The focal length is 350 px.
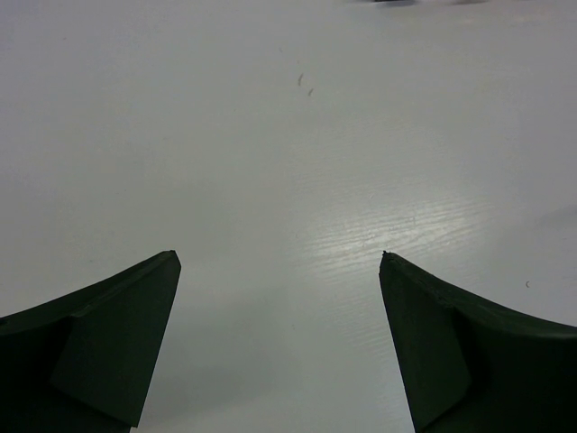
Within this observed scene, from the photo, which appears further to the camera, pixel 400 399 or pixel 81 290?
pixel 400 399

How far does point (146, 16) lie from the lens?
351 mm

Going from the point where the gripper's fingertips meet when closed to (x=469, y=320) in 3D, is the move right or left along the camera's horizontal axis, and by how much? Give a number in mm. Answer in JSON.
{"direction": "right", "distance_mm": 45}

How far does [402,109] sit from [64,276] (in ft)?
1.148

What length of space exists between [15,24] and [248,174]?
26.8 cm

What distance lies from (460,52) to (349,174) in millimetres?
186

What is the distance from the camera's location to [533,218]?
34.6 cm

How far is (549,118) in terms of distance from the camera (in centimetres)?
36.7

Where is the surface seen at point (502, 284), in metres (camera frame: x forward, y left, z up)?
(0.331, -0.199, -0.064)

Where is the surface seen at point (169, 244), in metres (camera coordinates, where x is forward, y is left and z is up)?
(0.313, 0.108, -0.025)

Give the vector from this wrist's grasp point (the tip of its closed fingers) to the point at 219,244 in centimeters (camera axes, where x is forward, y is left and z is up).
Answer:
(16.7, 5.8, -0.7)

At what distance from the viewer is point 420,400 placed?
104 millimetres

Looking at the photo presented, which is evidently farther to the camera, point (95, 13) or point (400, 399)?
point (95, 13)

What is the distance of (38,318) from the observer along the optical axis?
0.079 meters

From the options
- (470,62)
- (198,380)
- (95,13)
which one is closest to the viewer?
(198,380)

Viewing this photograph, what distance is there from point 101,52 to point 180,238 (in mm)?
200

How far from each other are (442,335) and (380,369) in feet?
0.807

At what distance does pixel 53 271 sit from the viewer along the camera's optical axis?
0.986 ft

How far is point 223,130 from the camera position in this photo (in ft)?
1.101

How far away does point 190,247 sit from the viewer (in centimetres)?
31.4

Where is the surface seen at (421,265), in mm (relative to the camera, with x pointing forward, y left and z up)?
(328, -121, -45)

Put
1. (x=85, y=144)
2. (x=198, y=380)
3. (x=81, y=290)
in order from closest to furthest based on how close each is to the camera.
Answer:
1. (x=81, y=290)
2. (x=198, y=380)
3. (x=85, y=144)

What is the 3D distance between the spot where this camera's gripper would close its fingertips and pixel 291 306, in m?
0.174

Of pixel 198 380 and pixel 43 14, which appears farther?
pixel 43 14

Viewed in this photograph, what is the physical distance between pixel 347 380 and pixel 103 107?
0.334 m

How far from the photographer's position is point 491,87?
36.8 cm

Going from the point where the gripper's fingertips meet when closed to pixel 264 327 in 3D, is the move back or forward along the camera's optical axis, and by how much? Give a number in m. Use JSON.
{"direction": "forward", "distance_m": 0.157}
